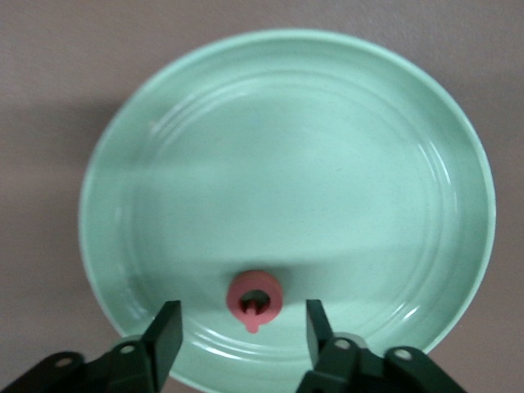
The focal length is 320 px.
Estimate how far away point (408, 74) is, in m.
0.13
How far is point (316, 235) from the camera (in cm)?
17.2
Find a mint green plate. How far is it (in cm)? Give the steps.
Position in the image: (286, 106)
Opposite edges: (84, 267), (484, 150)
Size in pixels = √((484 - 84)² + (267 - 150)²) = 417 px
True size ≈ 18.9 cm
Depth = focal length · true size / size in pixels = 320 · 18.9 / 417 = 14.5 cm
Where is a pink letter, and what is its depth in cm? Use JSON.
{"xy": [255, 300], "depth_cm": 18.2}
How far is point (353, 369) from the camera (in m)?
0.10
